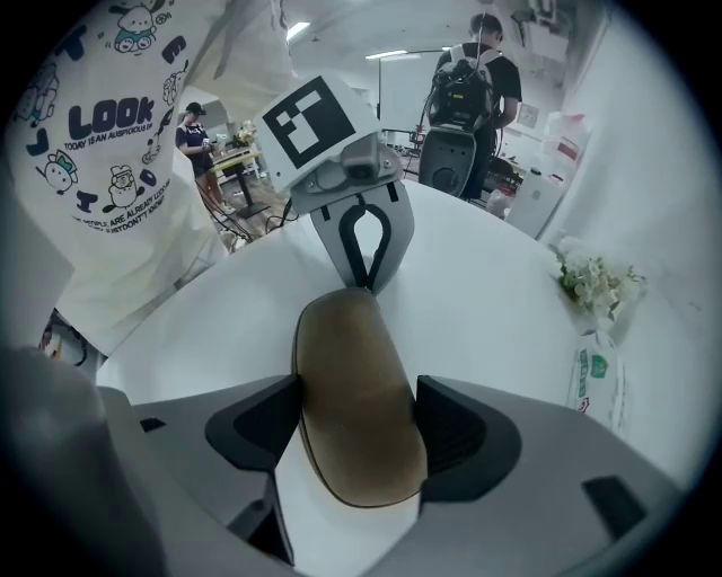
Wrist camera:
Does the spot at (373, 144) appear deeper in the image than the spot at (438, 214)? True or false?
Answer:
false
Which one is closer up, the spot at (230, 257) or the spot at (275, 165)? Answer in a sentence.
Answer:
Of the spot at (230, 257) and the spot at (275, 165), the shallower in depth is the spot at (275, 165).
i need the depth for the spot at (348, 221)
(in millimetres) A rough figure will do. Answer in a sentence.
Answer:
The range from the camera to the spot at (348, 221) is 150 mm.
What is the depth value of the spot at (260, 194)? (in millimetres) A rough figure will do. Answer in a sentence.
Answer:
The distance from the camera to the spot at (260, 194) is 2487 mm.
How distant is the spot at (230, 257) from the spot at (275, 165)? (in millimetres) A rough figure will do. Answer in a sentence.
Answer:
The spot at (230, 257) lies at a distance from the spot at (275, 165) of about 204 mm.
